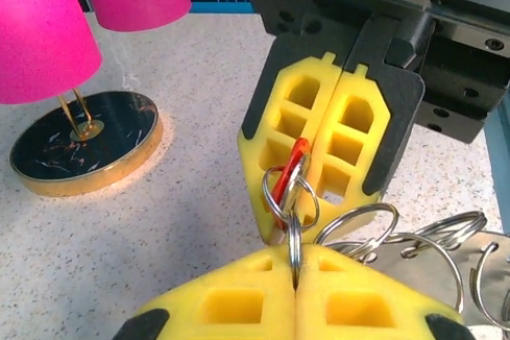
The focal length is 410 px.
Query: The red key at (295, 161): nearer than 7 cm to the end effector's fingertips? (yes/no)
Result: Yes.
